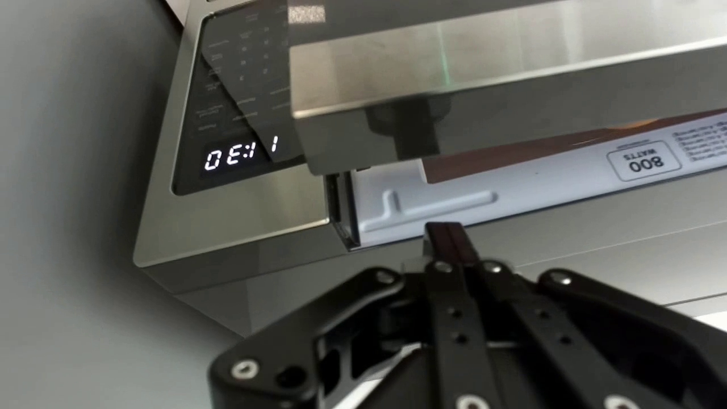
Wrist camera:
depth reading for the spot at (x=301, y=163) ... 213 millimeters
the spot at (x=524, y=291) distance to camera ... 112 millimeters
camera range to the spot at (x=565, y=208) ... 203 millimeters
